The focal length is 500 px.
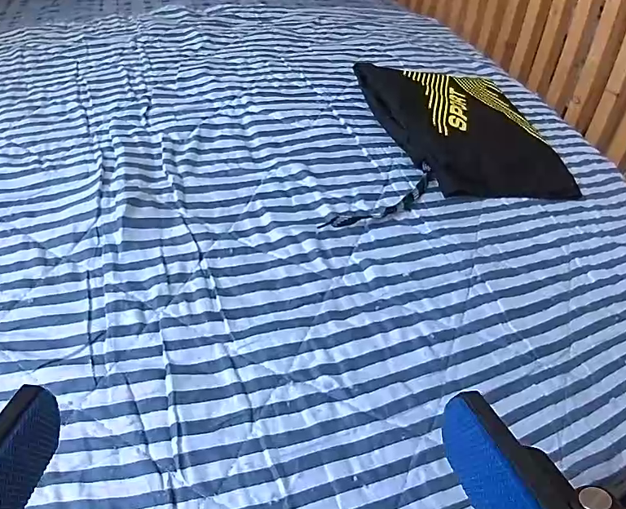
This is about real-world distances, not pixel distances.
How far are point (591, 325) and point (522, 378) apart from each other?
12.9 centimetres

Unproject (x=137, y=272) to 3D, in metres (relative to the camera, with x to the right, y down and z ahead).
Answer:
(-0.162, 0.017, 0.438)

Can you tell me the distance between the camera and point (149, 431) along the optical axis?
33.5 centimetres

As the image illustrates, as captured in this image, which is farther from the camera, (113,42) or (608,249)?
(113,42)

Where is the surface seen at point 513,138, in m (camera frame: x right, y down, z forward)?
(0.303, -0.168, 0.681)

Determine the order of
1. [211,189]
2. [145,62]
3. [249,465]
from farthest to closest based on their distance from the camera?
[145,62]
[211,189]
[249,465]

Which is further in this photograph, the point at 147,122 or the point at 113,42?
the point at 113,42

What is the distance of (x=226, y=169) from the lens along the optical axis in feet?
1.869

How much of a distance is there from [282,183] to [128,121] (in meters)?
0.238

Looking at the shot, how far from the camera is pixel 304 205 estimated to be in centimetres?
53.9

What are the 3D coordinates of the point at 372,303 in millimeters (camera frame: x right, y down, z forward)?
(56, 45, 454)

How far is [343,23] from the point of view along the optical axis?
3.326 feet

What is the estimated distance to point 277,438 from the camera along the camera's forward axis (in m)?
0.348

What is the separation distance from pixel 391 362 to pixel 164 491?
0.212m

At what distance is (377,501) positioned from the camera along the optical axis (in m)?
0.322

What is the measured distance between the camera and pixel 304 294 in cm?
45.1

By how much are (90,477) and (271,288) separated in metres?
0.230

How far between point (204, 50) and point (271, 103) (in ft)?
0.749

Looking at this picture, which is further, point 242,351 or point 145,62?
point 145,62

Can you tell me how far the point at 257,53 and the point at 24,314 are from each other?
62.6 centimetres

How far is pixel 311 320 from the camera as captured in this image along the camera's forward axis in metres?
0.428

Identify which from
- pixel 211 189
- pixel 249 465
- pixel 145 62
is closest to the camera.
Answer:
pixel 249 465

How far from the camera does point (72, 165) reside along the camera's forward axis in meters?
0.533
